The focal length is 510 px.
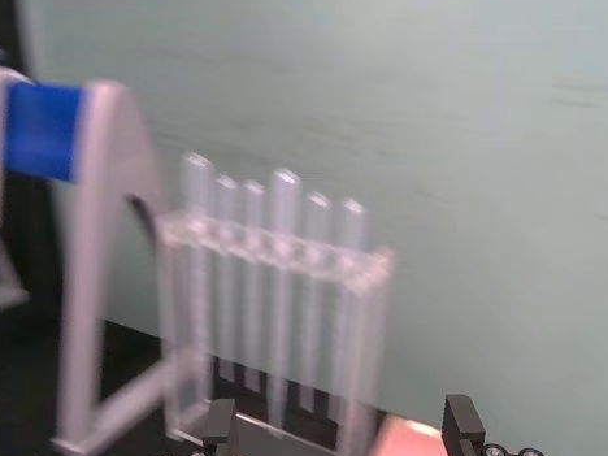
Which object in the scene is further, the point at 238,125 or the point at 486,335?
the point at 238,125

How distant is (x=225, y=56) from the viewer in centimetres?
74.9

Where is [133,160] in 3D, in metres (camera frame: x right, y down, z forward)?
(-0.125, -0.049, 0.377)

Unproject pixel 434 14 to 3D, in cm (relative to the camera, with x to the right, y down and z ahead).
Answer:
(15.5, -25.4, 62.1)

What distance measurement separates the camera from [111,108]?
35.1cm

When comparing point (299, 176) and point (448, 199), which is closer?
point (448, 199)

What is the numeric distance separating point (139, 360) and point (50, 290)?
1.920 ft

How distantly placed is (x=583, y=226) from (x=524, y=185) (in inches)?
3.39

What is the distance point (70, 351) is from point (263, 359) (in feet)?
1.39

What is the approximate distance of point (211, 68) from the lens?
763 mm

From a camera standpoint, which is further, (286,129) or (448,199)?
(286,129)

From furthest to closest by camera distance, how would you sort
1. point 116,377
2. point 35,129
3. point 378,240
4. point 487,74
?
point 378,240 > point 487,74 > point 116,377 > point 35,129

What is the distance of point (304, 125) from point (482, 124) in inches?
9.40

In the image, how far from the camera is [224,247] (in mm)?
349

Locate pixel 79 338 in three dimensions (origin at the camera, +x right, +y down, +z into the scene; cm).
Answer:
(-16.6, 8.2, 37.3)

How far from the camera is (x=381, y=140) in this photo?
69.0 centimetres

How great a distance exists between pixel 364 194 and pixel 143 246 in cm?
43.3

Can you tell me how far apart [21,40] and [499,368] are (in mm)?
923

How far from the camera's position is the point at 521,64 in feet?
1.96

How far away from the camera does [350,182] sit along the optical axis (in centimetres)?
72.5

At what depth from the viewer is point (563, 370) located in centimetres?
67.7

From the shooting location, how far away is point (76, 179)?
37.3 cm

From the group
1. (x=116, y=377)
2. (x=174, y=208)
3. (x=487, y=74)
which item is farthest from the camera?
(x=174, y=208)
